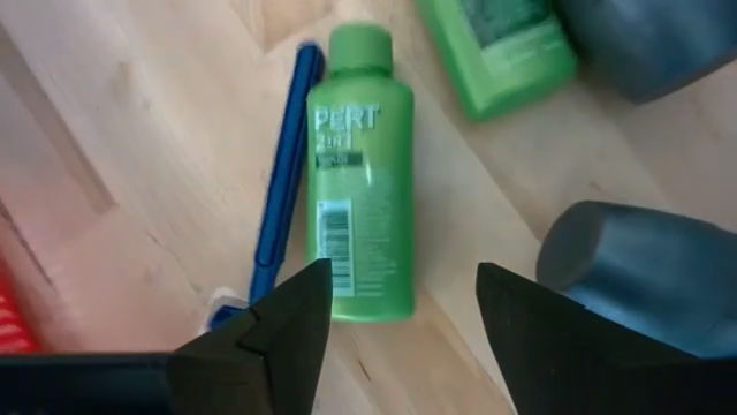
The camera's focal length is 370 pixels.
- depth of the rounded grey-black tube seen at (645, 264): 9.4 cm.
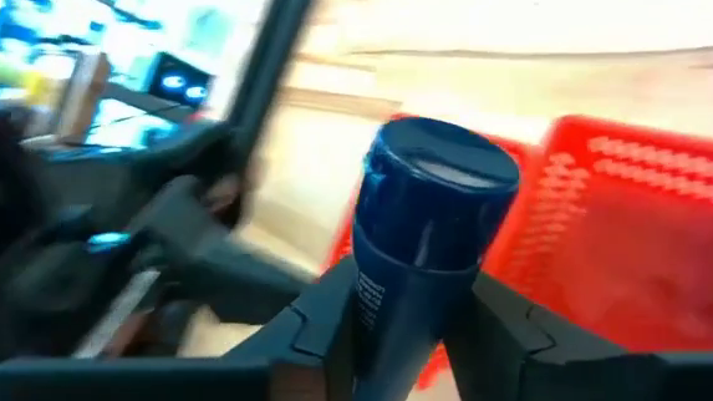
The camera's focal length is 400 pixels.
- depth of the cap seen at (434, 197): 6.5 cm.
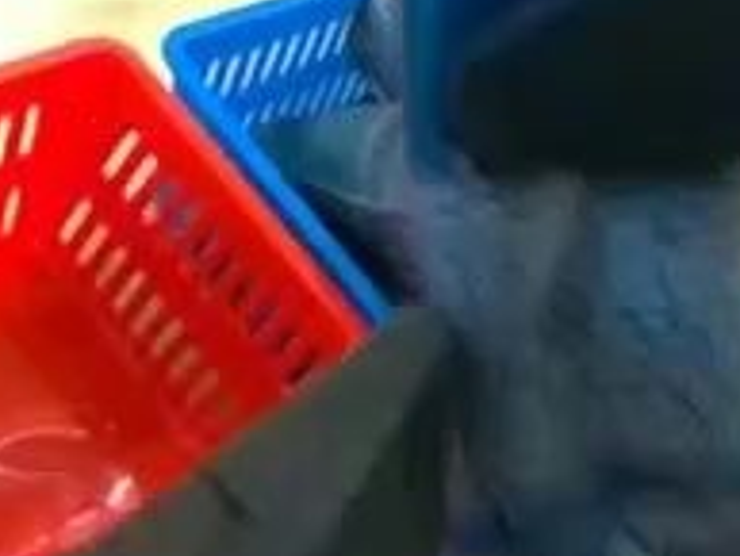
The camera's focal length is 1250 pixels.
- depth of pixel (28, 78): 26.1 cm.
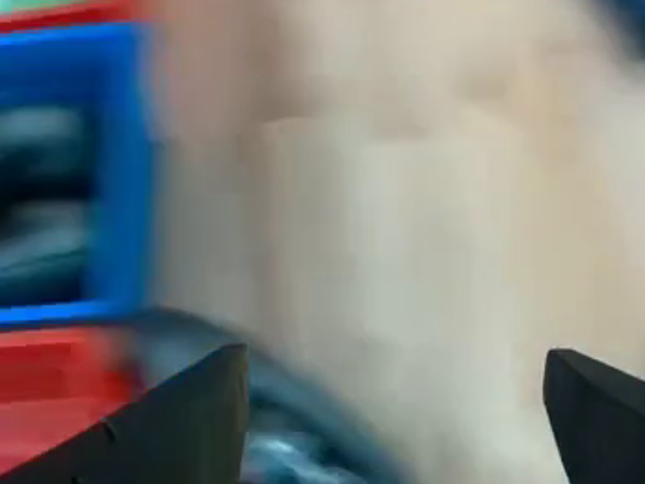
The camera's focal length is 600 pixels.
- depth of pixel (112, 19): 23.7 cm.
